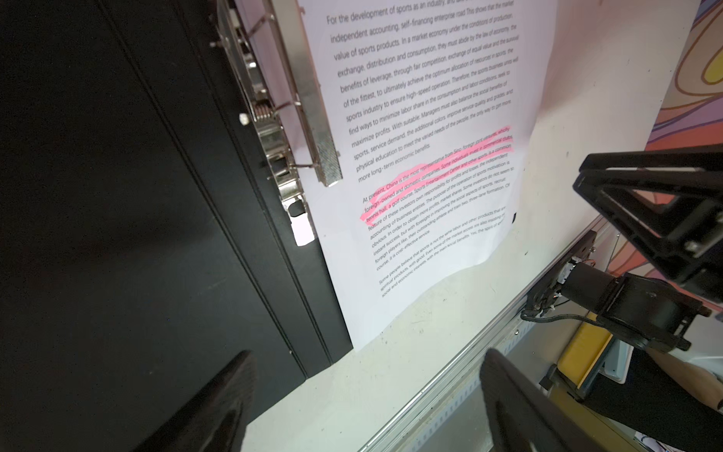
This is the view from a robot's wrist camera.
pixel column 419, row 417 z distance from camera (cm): 34.6
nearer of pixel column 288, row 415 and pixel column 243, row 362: pixel column 243, row 362
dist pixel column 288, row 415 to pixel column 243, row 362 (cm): 14.8
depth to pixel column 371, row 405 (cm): 26.7
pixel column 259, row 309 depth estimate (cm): 15.0
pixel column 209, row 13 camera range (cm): 9.3
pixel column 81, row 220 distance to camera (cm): 9.6
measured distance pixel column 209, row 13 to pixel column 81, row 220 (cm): 8.5
